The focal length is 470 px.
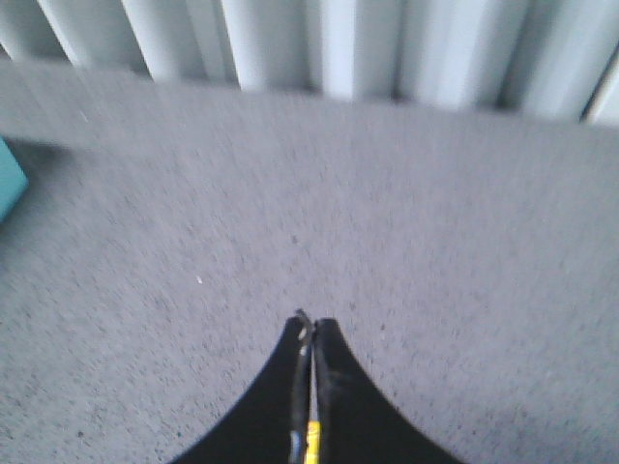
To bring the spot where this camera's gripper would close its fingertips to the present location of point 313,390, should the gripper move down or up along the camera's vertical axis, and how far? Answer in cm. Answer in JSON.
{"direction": "down", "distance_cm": 4.5}

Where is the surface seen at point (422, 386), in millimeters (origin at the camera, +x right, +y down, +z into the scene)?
(86, 130, 377)

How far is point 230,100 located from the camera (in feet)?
1.926

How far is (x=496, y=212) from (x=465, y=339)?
0.141 meters

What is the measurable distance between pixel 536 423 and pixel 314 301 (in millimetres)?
195

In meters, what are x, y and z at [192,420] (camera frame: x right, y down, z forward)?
(-0.093, 0.153, 0.369)

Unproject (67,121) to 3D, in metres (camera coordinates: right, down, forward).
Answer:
(-0.298, -0.122, 0.577)

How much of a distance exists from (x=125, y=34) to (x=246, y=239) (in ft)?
1.131

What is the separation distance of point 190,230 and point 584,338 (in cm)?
36.6

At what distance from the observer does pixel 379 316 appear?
1.355ft

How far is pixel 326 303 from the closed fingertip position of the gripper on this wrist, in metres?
0.308

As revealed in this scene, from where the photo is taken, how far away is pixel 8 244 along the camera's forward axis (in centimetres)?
47.4

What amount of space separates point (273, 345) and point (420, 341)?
124 millimetres

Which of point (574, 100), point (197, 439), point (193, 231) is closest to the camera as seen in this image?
point (197, 439)

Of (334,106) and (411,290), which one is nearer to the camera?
(411,290)

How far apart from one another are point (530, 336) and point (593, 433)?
8.0 centimetres

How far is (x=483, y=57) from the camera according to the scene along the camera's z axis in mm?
506

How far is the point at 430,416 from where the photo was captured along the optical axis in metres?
0.363

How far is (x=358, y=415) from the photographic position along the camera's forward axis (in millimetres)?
72

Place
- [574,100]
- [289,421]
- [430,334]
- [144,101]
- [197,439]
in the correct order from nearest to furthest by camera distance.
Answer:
[289,421] → [197,439] → [430,334] → [574,100] → [144,101]

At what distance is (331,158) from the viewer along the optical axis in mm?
523

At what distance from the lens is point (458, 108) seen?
1.832 ft

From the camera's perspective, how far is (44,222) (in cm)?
48.8

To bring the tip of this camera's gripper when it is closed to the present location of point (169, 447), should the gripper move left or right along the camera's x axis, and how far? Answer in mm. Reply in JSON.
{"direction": "left", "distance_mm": 108}

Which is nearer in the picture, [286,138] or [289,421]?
[289,421]

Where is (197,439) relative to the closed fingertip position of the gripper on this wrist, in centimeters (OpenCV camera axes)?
(-8.8, 13.3, 24.4)
